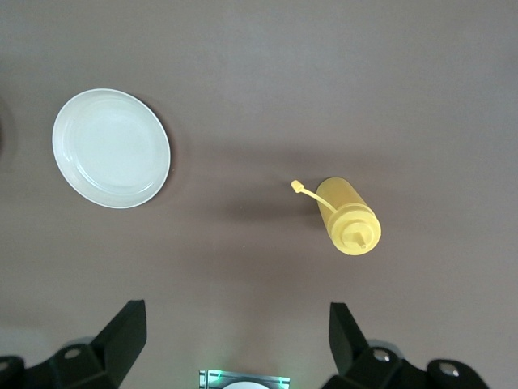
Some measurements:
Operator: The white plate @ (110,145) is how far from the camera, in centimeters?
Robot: 53.2cm
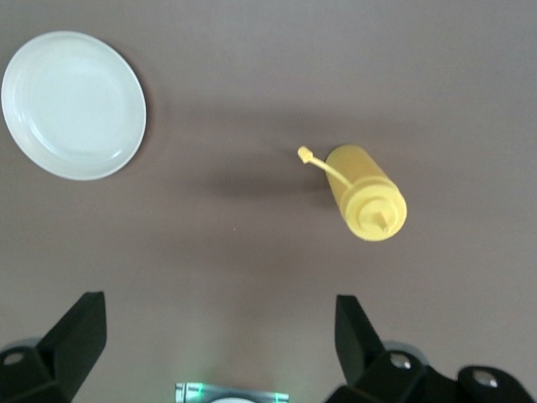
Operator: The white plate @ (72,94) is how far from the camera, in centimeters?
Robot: 53.8cm
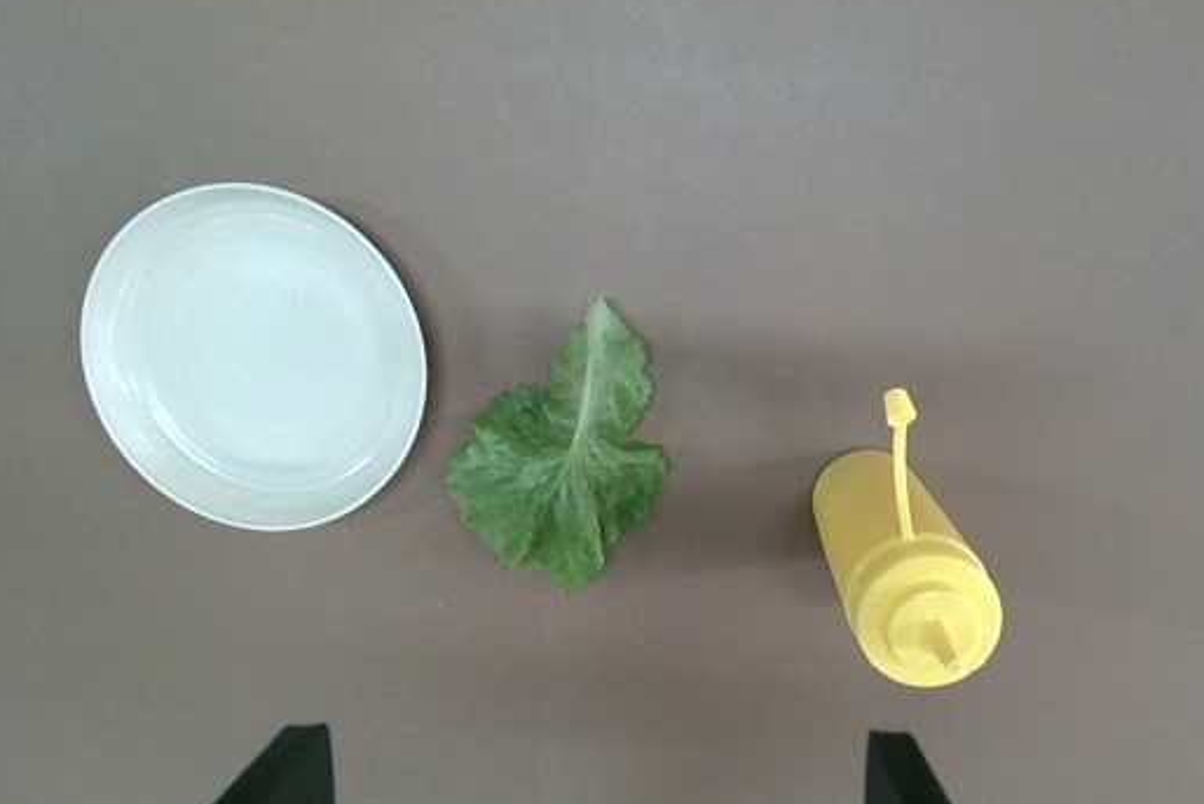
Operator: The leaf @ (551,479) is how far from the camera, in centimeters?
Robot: 52.5cm
